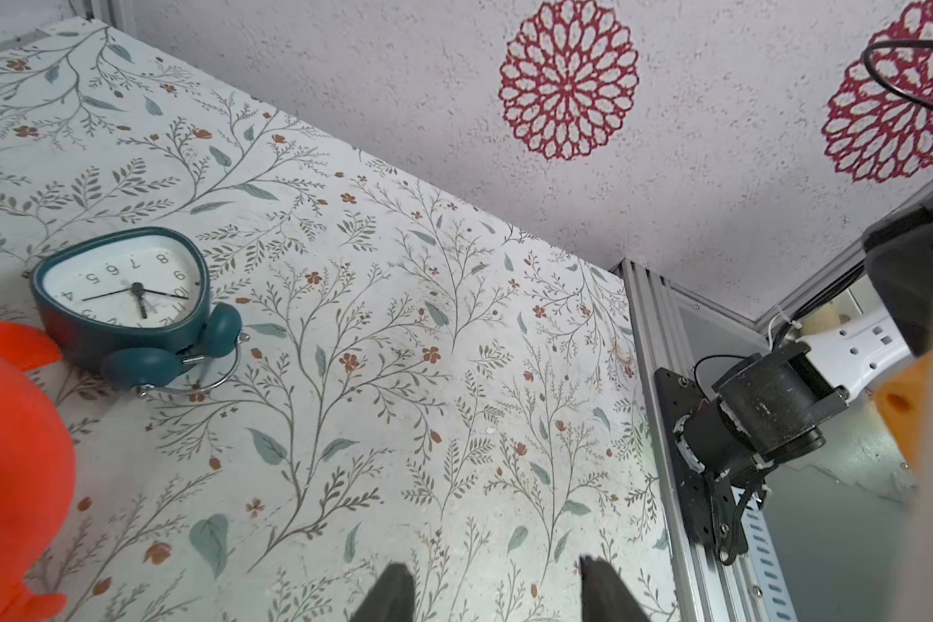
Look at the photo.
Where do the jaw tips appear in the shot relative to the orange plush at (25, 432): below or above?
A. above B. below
B
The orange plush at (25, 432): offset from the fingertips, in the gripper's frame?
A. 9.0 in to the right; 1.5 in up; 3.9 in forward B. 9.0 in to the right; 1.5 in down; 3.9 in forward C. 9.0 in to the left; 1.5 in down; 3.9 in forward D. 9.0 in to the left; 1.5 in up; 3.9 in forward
C
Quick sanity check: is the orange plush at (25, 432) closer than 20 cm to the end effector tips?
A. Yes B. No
B
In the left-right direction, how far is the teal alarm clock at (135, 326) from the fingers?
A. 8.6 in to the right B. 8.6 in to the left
B
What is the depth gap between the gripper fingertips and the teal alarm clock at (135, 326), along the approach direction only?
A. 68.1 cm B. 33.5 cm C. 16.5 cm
C
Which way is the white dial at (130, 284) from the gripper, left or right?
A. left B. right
A
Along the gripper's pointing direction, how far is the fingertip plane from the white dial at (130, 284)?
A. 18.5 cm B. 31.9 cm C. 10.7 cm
A
